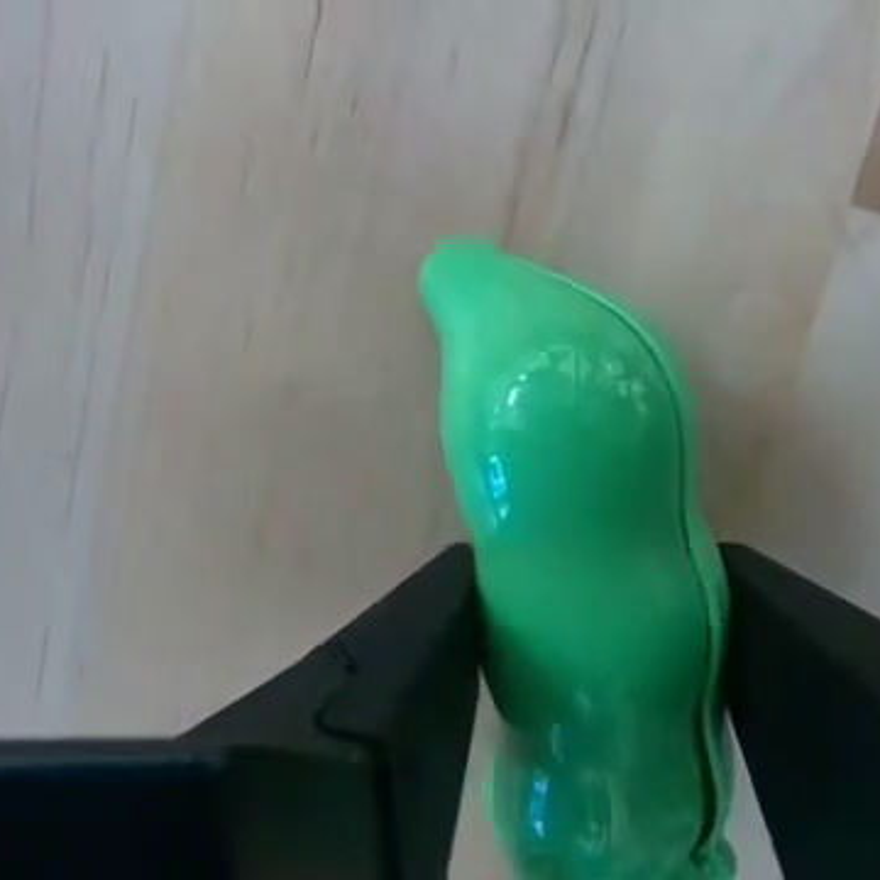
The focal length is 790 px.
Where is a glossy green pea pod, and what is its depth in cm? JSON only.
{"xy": [568, 419], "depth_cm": 8.1}
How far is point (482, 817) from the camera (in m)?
0.115
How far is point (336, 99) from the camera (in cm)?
9.7
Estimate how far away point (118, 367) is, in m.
0.100
